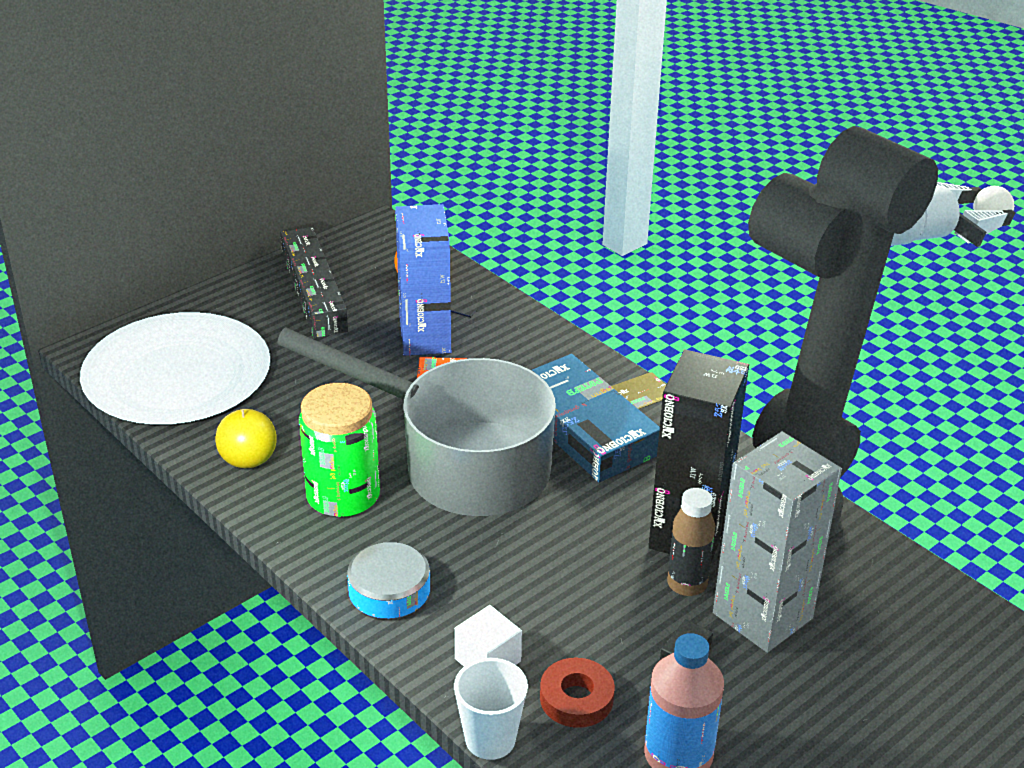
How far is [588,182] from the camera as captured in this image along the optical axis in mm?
3490

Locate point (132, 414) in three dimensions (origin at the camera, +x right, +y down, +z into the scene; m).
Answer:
(-0.451, 0.036, 1.774)

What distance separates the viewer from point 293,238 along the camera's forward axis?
204.8 centimetres

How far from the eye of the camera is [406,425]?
1656 mm

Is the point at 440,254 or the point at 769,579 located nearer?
the point at 769,579

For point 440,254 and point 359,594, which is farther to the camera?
point 440,254

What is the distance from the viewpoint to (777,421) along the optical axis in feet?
5.195

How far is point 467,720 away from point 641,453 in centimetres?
46.8

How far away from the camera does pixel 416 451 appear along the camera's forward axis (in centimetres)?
165.0

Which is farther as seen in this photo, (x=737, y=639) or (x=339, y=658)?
(x=339, y=658)

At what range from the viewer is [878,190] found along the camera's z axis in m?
1.401

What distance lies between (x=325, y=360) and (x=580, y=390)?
30.5 centimetres

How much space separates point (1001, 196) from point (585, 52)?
2.543 meters

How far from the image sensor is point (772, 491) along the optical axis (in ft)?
4.585

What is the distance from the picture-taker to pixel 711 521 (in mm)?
1523

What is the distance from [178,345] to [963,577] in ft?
3.255

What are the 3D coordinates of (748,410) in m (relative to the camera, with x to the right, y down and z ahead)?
(0.446, 0.050, 2.815)
